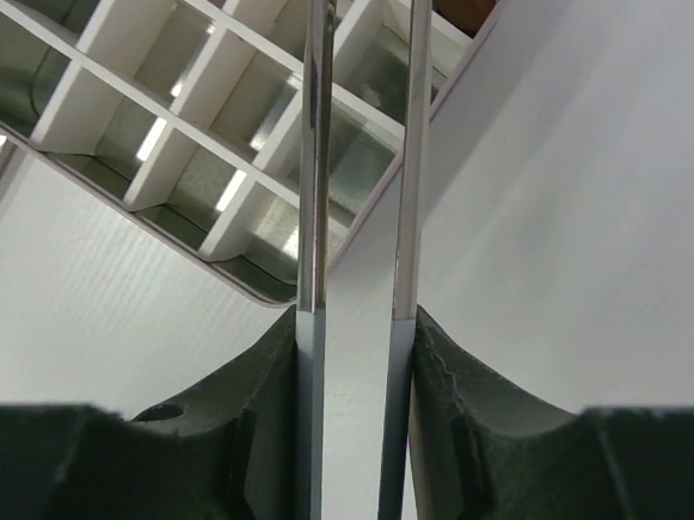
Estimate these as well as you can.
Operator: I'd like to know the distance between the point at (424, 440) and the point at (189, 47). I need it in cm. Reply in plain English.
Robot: I'd say 23.3 cm.
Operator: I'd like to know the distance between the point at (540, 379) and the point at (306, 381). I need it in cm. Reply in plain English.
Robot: I'd say 19.6 cm.
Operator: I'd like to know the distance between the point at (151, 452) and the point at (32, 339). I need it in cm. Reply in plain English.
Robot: I'd say 29.3 cm.
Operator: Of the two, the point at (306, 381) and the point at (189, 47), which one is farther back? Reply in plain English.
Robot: The point at (189, 47) is further away.
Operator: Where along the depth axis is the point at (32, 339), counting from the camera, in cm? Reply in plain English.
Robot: Looks like 29.0 cm.
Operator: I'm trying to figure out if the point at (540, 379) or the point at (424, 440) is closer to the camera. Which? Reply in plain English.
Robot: Should be the point at (424, 440).
